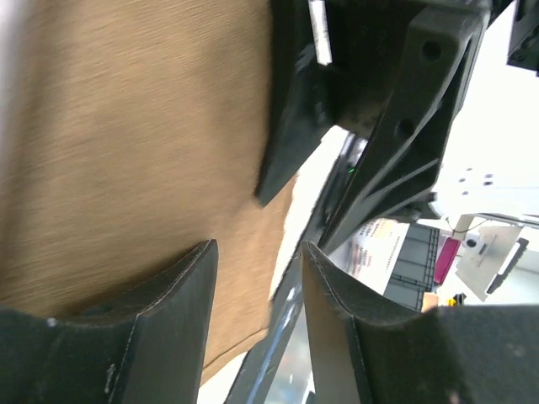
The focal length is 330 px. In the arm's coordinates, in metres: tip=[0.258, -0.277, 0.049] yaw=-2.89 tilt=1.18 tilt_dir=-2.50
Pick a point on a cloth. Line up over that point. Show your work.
Cloth: pixel (136, 138)
Going straight down, the gripper lands at: (187, 228)
Offset right in the image ≈ -0.023 m
Offset up in the image ≈ 0.052 m
Image right, in the arm's axes = (cos(yaw), sin(yaw)) = (cos(-2.89), sin(-2.89)) = (-0.969, -0.249)
Image up, in the arm's axes = (-sin(yaw), cos(yaw)) = (0.249, -0.969)
Move = offset right · image right + offset up · image up = -0.023 · (-0.969, -0.249) + 0.052 · (0.249, -0.969) = (0.035, -0.045) m
New position = tip + move = (0.258, -0.277) + (0.035, -0.045) = (0.293, -0.322) m
Distance to move = √(0.035² + (-0.045)²) = 0.057 m
Lined up to begin with (within 0.02 m)? 0.057 ≥ 0.02, so no
